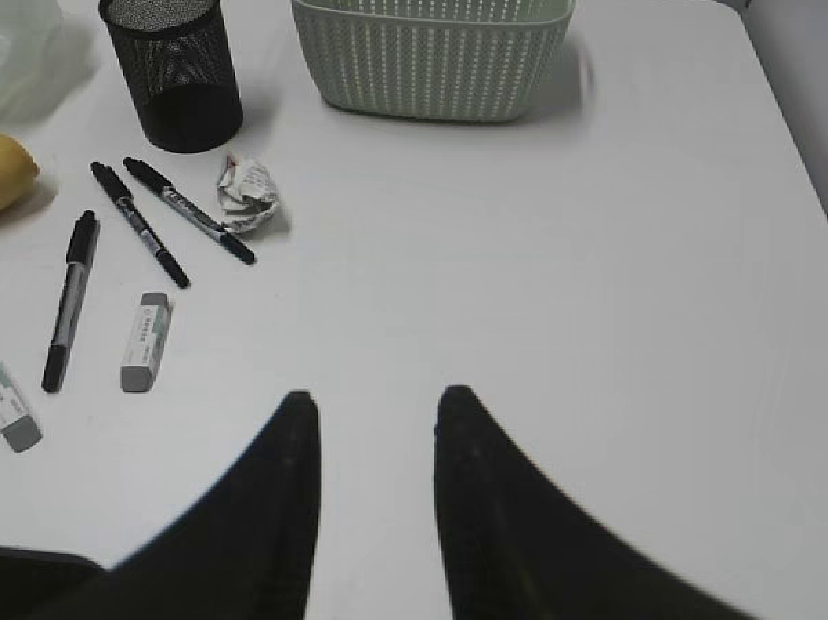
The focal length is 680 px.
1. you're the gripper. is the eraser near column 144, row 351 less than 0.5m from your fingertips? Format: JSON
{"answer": true}
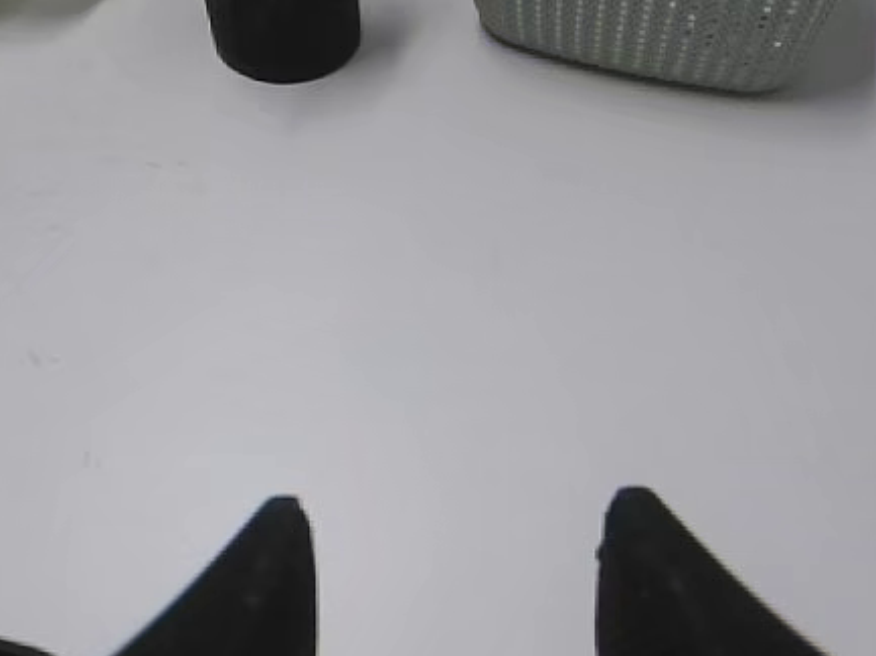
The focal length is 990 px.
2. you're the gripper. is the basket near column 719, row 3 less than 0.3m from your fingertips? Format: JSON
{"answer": false}
